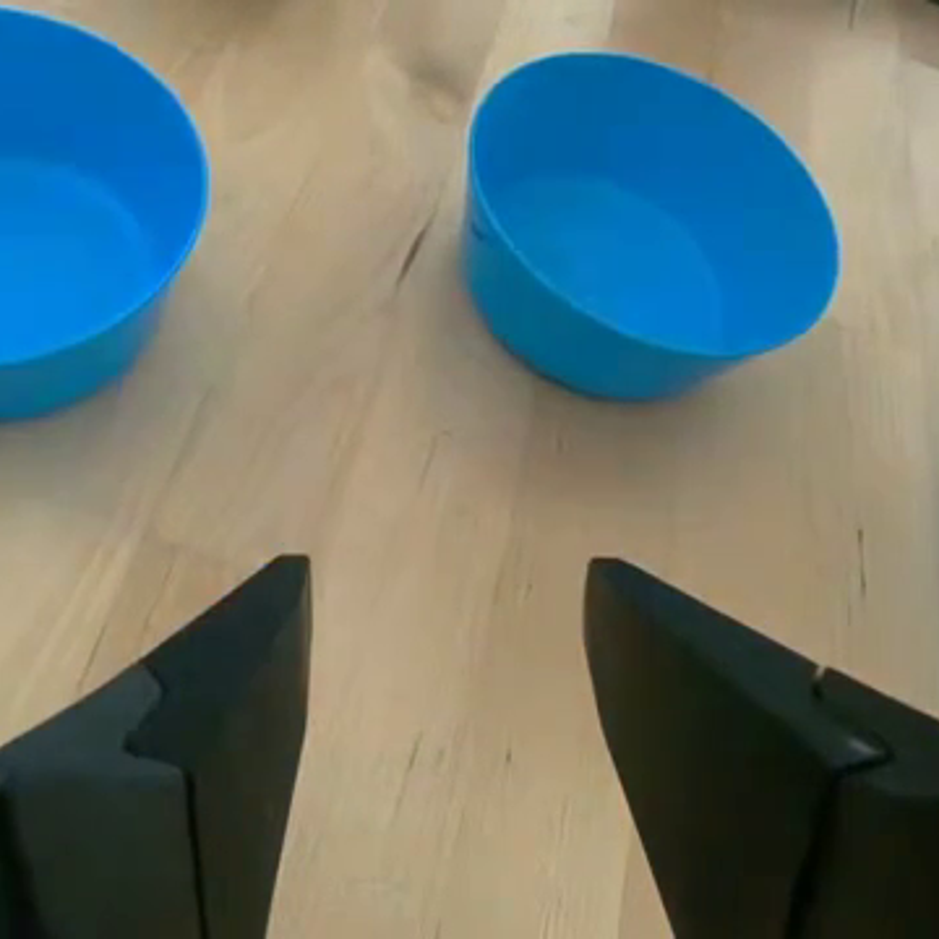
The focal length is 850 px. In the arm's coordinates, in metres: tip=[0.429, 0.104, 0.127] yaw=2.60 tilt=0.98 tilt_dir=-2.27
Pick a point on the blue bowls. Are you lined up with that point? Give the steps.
Blue bowls: at (616, 249)
Spot straight below the gripper: (303, 815)
Error right in the image ≈ 0.103 m
Error up in the image ≈ 0.199 m
Image right, in the arm's axes = (cos(yaw), sin(yaw)) = (cos(2.60), sin(2.60)) = (-0.857, 0.516)
Image up, in the arm's axes = (-sin(yaw), cos(yaw)) = (-0.516, -0.857)
Move = error right × image right + error up × image up = 0.103 × (-0.857, 0.516) + 0.199 × (-0.516, -0.857) = (-0.191, -0.117) m
Goal = tip + move = (0.429, 0.104) + (-0.191, -0.117) = (0.238, -0.013) m
Distance to move = √((-0.191)² + (-0.117)²) = 0.224 m
Lined up (within 0.02 m)? 0.224 ≥ 0.02, so no
